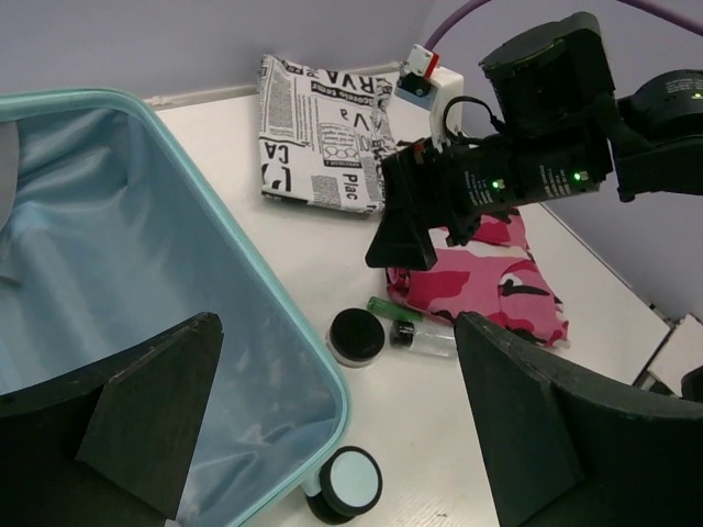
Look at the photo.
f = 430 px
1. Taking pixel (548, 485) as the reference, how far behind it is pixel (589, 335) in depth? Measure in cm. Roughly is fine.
Around 54 centimeters deeper.
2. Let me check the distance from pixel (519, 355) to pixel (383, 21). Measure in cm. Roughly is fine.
Somewhere around 86 centimeters.
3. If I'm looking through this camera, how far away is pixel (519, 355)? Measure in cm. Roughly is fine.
Pixel (519, 355) sits about 10 centimeters away.
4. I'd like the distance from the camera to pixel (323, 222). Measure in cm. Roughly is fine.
Its depth is about 58 centimeters.
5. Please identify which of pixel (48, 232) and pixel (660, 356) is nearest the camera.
Pixel (48, 232).
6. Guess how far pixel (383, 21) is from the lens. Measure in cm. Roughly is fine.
Its depth is about 81 centimeters.
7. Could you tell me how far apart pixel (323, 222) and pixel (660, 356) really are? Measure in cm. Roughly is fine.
Looks like 54 centimeters.
